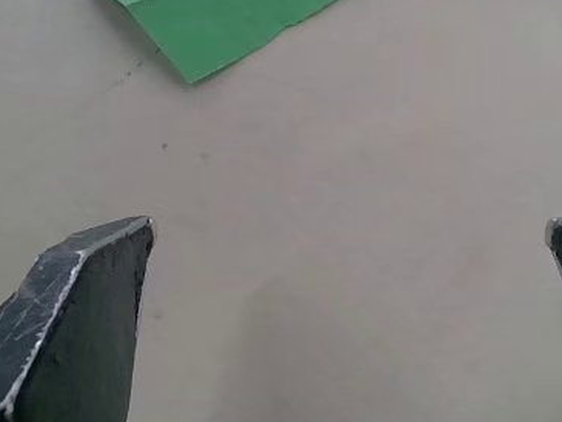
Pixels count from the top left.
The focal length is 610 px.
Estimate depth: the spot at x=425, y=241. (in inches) about 6 inches
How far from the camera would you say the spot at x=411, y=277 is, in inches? about 6 inches
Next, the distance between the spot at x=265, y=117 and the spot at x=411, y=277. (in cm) about 6 centimetres
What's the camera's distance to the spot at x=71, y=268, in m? about 0.07 metres
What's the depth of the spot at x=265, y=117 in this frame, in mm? about 169 millimetres
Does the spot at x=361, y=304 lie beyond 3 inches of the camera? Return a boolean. true
